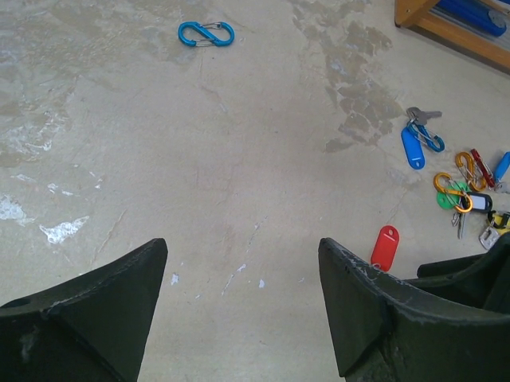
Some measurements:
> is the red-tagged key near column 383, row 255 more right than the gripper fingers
Yes.
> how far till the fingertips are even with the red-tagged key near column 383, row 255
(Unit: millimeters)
75
